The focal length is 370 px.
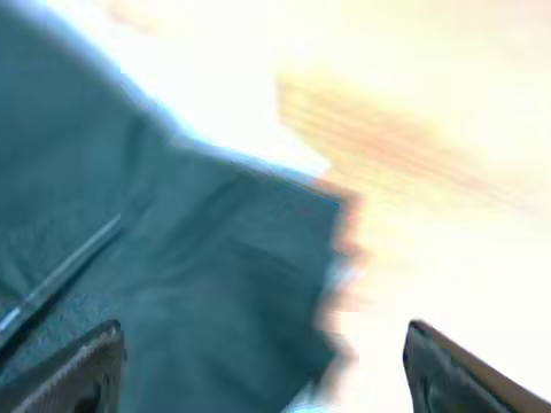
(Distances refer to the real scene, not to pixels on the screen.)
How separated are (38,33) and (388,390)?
13.77 inches

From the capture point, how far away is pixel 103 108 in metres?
0.262

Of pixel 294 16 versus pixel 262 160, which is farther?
pixel 294 16

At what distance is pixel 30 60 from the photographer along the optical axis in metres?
0.256

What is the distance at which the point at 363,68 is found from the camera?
0.342 m

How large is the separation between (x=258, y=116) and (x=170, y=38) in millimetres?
89

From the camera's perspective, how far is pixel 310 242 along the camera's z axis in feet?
0.889

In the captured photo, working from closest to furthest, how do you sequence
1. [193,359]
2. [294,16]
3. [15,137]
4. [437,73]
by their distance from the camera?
[193,359] → [15,137] → [294,16] → [437,73]

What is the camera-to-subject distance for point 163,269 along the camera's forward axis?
241 mm

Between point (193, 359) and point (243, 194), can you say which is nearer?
point (193, 359)

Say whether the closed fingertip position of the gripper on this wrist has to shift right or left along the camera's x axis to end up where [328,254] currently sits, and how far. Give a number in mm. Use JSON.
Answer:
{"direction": "right", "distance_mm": 41}

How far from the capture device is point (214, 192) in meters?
0.258

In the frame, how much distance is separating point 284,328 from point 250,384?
40 millimetres

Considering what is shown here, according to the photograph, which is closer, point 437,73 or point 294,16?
point 294,16

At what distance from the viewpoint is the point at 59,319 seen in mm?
221

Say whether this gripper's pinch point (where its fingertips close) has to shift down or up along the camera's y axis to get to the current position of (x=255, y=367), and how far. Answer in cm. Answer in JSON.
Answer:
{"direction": "down", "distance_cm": 6.7}

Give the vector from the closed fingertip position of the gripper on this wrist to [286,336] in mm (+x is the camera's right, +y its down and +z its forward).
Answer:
(10, 52, 150)

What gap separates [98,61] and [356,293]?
0.250 meters

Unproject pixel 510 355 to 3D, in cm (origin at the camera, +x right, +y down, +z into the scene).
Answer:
(19.0, 12.0, 30.2)

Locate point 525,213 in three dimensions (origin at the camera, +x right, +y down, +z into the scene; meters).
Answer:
(0.239, 0.007, 0.358)

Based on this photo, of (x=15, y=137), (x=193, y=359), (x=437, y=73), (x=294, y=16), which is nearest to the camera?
(x=193, y=359)

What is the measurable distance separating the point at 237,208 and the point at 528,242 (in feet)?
0.914

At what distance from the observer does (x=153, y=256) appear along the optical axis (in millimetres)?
243

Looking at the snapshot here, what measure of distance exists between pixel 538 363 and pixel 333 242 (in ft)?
0.677

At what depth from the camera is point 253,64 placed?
300mm

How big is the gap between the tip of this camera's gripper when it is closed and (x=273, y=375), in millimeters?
157

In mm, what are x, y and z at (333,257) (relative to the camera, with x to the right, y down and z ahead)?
(42, 37, 273)
